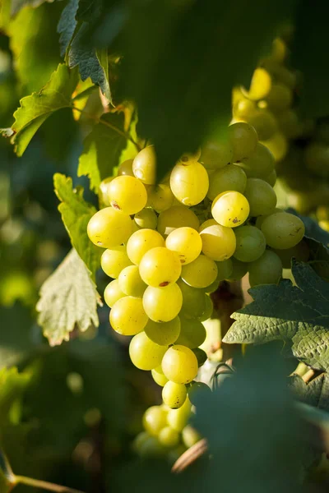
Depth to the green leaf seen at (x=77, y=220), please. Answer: 38.1 cm
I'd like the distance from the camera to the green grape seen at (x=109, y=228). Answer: 33.2 cm
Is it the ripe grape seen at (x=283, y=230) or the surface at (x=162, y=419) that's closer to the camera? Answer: The ripe grape seen at (x=283, y=230)
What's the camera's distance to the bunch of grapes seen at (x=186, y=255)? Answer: 32.0 cm
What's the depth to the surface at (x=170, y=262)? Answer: 31.6 cm
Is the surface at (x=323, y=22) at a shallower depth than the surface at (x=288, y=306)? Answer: Yes
